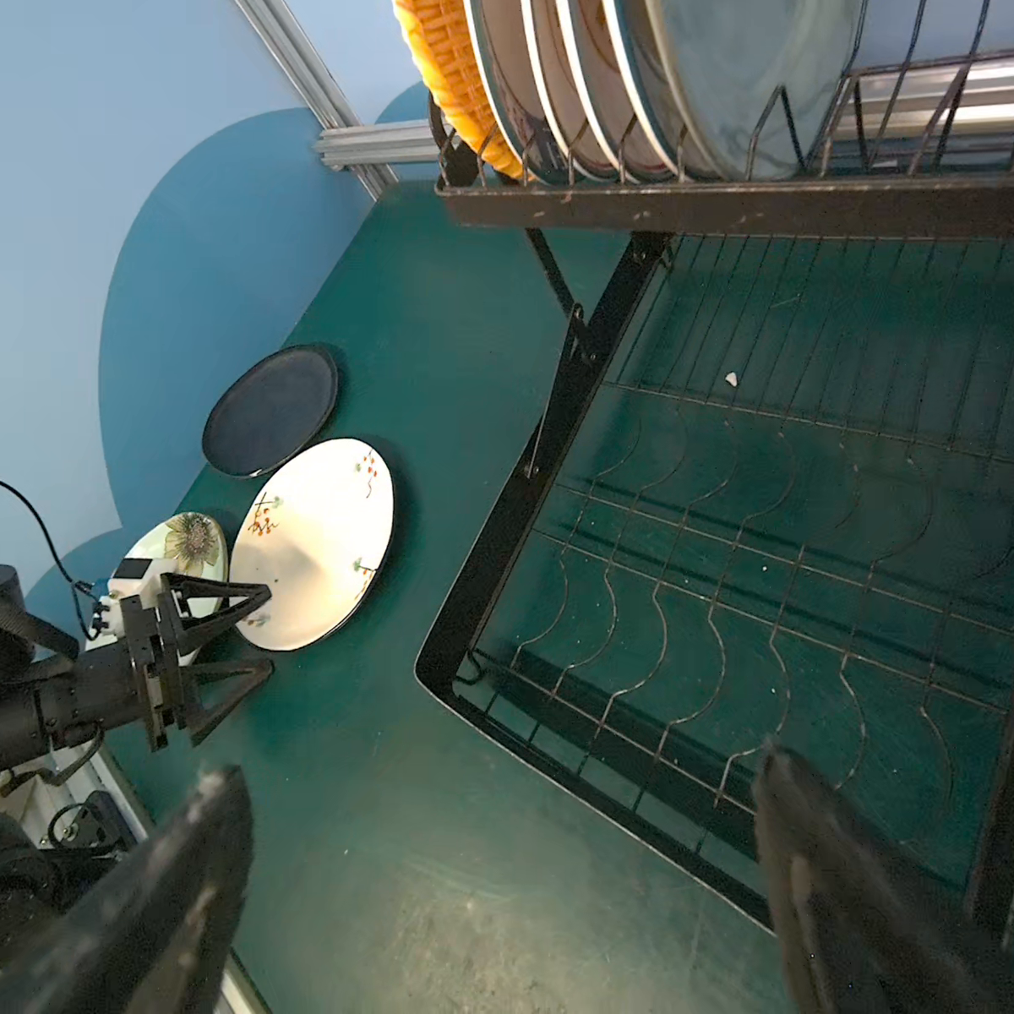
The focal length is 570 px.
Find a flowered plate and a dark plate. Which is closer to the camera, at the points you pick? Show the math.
Flowered plate: at (311, 540), depth ≈ 55.4 cm
Dark plate: at (272, 410), depth ≈ 67.4 cm
Depths: 55.4 < 67.4
Answer: flowered plate
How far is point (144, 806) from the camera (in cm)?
51.0
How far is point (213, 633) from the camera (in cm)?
42.4
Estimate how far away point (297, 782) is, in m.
0.450
